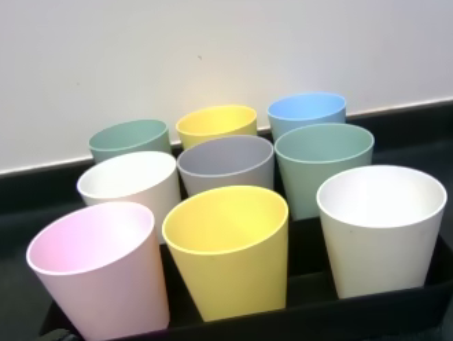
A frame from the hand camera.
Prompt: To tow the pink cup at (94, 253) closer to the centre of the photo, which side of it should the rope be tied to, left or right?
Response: Right

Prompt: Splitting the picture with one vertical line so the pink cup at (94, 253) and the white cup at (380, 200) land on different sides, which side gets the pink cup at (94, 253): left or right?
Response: Left

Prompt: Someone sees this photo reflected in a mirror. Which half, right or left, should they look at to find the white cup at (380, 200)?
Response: Left

